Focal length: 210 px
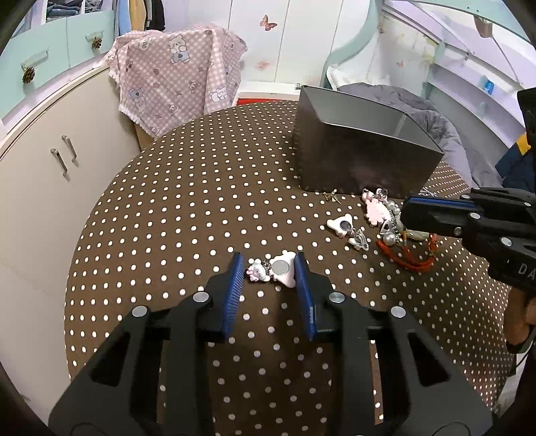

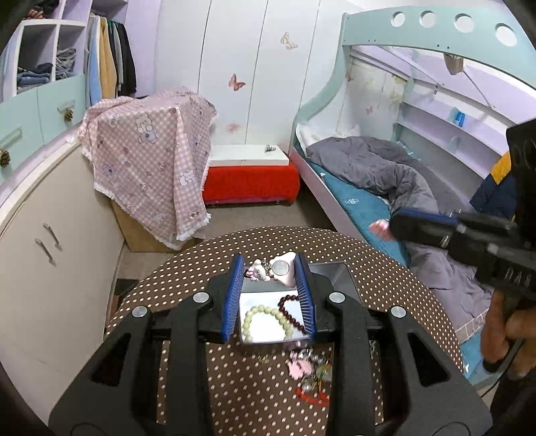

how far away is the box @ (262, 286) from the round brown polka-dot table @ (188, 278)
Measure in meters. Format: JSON {"estimate_m": 0.112}
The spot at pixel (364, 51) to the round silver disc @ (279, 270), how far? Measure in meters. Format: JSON {"estimate_m": 1.890}
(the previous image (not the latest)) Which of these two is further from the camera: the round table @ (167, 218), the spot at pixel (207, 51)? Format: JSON {"estimate": "spot at pixel (207, 51)"}
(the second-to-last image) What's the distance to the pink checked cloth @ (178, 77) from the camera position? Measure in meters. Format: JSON {"estimate_m": 0.680}
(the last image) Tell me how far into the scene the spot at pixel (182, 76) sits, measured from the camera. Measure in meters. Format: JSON {"estimate_m": 1.141}
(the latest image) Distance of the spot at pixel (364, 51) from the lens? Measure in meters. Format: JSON {"estimate_m": 1.209}
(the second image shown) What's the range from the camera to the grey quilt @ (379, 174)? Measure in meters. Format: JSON {"estimate_m": 1.082}
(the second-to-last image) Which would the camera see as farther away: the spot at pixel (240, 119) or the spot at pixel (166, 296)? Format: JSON {"estimate": "spot at pixel (240, 119)"}
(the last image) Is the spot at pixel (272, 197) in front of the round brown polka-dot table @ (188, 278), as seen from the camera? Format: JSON {"estimate": false}
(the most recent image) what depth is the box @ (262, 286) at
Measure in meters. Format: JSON {"estimate_m": 0.269}
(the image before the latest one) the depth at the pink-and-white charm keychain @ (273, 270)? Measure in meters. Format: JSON {"estimate_m": 0.124}
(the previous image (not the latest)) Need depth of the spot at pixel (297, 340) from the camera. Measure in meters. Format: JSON {"estimate_m": 0.101}
